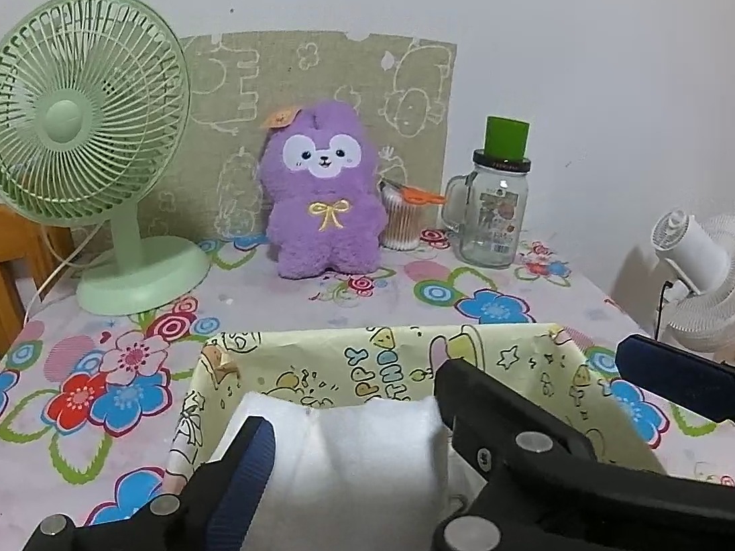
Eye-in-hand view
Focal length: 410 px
**If the green desk fan got shoved away from the green cap seen at (507,137), would it move to the right from the camera's view?**
no

**Does the green desk fan appear somewhere other than right of the photo's centre?**
yes

**If the camera's near clipping plane were pushed steadily outward, which of the green cap seen at (507,137) or the green desk fan would get clipped first?**
the green desk fan

**Would a hand coming straight in from the left edge of the frame pass the green cap seen at (507,137)'s horizontal position before reaching the purple plush toy's?**
no

